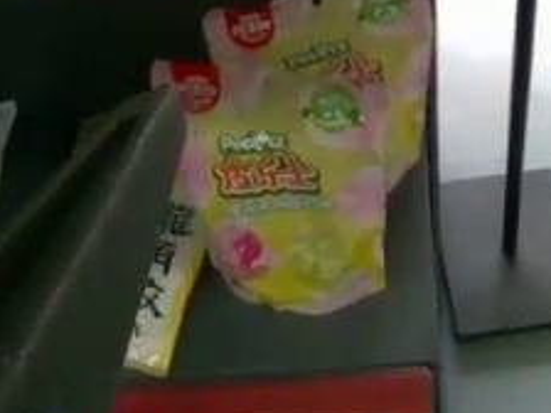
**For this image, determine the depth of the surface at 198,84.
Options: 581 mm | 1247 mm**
581 mm

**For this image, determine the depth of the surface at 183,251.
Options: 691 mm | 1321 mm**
691 mm

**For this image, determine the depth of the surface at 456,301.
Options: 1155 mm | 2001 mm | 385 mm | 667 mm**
1155 mm

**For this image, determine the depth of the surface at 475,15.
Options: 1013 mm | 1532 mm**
1532 mm

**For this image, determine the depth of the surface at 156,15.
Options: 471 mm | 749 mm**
749 mm

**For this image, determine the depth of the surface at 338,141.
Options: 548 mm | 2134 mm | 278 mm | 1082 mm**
548 mm

